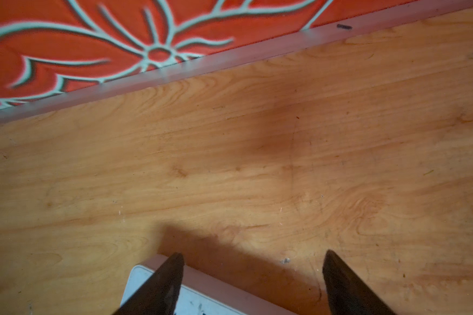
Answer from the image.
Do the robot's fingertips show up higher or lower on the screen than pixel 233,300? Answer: Higher.
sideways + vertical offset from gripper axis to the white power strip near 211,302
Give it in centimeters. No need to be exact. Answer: Left 3 centimeters, down 5 centimeters.
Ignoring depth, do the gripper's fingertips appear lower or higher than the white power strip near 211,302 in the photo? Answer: Higher.
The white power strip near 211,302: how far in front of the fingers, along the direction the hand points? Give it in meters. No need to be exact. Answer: About 0.01 meters.
